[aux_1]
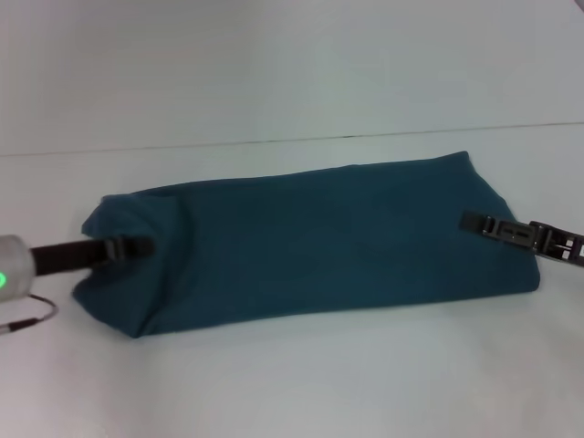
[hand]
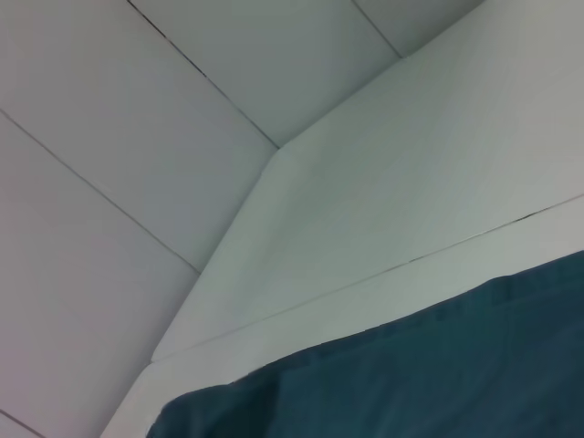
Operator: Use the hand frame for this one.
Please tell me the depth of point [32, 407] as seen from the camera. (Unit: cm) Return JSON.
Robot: {"result_cm": 84.2}
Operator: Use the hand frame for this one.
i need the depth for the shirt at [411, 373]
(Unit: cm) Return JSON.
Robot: {"result_cm": 41.0}
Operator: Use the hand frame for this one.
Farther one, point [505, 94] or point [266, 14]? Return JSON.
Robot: {"result": "point [266, 14]"}
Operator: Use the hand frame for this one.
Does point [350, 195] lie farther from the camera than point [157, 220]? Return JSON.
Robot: {"result": false}
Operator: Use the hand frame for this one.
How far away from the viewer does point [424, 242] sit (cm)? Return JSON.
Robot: {"result_cm": 52.5}
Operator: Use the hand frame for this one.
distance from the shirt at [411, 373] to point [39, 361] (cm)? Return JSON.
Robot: {"result_cm": 67.2}
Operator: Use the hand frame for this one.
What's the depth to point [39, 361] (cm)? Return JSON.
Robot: {"result_cm": 86.6}
